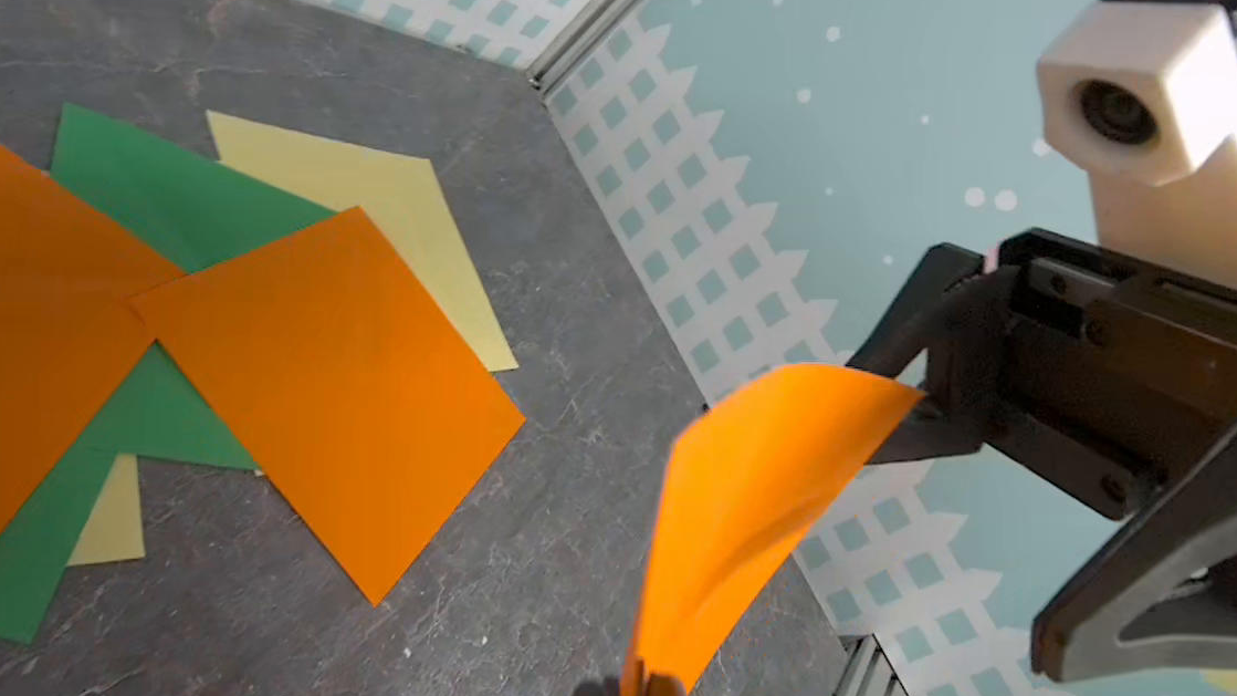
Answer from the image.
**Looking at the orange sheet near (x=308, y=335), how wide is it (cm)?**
Maybe 19.0 cm.

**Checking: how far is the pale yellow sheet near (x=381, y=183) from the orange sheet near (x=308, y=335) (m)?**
Just about 0.166 m.

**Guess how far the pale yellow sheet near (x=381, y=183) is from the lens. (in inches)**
About 22.5 in from the camera.

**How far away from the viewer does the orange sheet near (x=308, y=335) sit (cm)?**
Roughly 44.4 cm.

